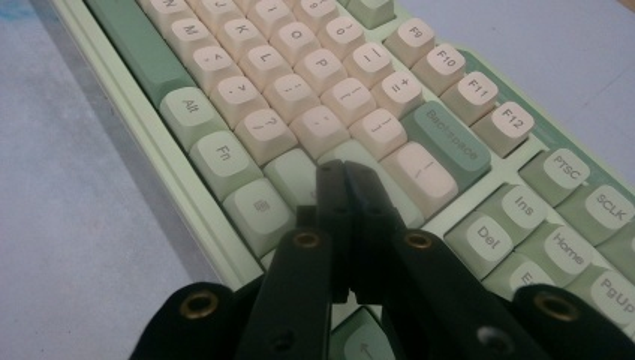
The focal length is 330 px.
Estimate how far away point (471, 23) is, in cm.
22.8
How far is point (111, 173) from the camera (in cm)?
13.1
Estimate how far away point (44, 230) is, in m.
0.116
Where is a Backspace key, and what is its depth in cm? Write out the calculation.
Pixel: (448, 141)
Edges: (415, 111), (480, 176)
Apparent span = √((480 − 415)² + (176 − 111)²) = 92 px
Actual span ≈ 3.5 cm
Distance from the camera = focal length × actual span ÷ apparent span = 330 × 3.5 ÷ 92 = 12.6 cm
